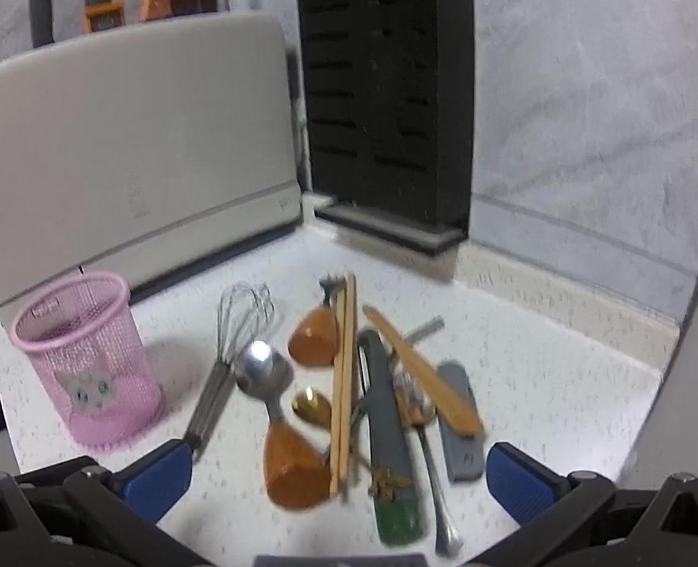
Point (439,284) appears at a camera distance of 44.3 centimetres.
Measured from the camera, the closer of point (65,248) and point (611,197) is point (611,197).
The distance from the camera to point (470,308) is 40.2 centimetres.
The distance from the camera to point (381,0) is 32.6 centimetres.
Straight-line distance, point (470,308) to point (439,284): 5.1 centimetres.
